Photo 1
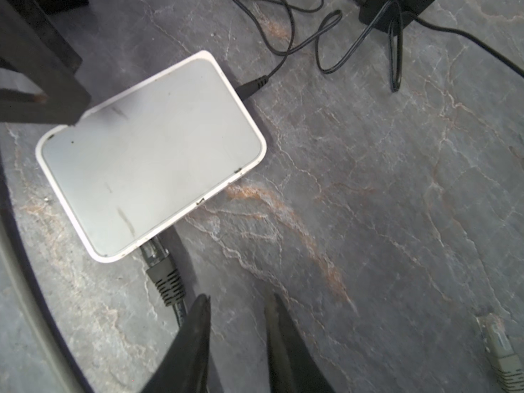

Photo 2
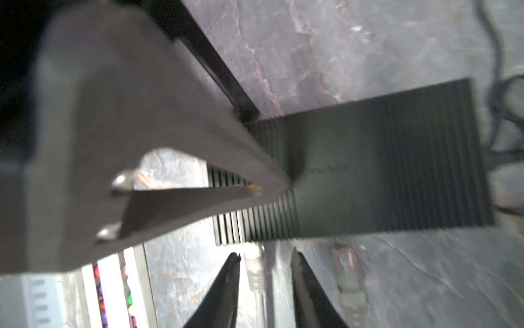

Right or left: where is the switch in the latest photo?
right
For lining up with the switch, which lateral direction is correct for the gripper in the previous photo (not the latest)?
left
